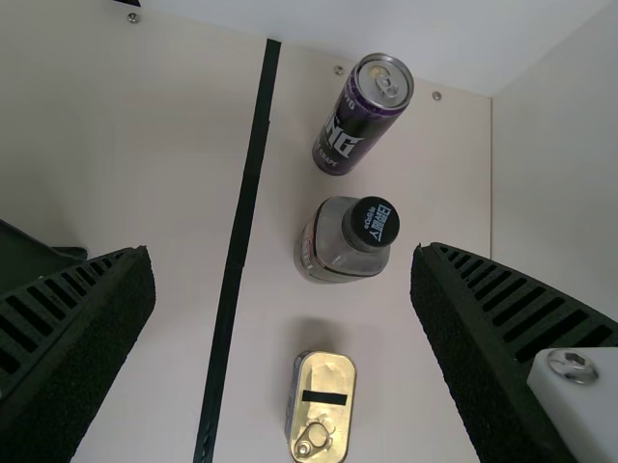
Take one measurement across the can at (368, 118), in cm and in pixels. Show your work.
True span ≈ 5.3 cm
Edge pixels: (336, 102), (386, 128)
Span in the image = √((386 − 336)² + (128 − 102)²) = 56 px
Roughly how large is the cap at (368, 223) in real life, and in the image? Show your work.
True span ≈ 4.1 cm
Edge pixels: (343, 232), (396, 214)
Span in the image = √((396 − 343)² + (232 − 214)²) = 56 px
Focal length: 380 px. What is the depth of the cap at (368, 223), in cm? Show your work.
Depth = focal length × true span ÷ span in the image = 380 × 4.1 ÷ 56 = 27.8 cm
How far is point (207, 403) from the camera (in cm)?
37.1
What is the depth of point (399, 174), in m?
0.478
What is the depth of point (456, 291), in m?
0.086
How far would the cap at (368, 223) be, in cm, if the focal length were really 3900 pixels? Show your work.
Depth = focal length × true span ÷ span in the image = 3900 × 4.1 ÷ 56 = 285.5 cm
